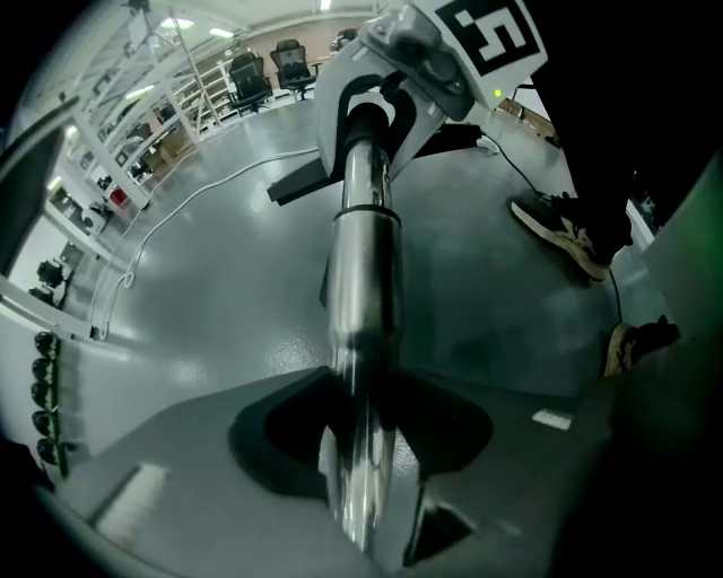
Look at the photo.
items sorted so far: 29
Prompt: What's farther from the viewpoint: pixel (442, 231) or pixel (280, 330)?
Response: Pixel (442, 231)

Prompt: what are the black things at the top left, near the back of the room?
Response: they're black office chairs.

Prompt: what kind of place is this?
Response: it's a big indoor workspace with a smooth, glossy grey floor.

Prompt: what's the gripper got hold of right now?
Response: a shiny metal cylinder

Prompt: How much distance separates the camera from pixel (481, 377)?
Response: Around 17.3 centimetres

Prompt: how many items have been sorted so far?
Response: 29 items

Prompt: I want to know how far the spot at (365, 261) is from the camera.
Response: Around 8.8 centimetres

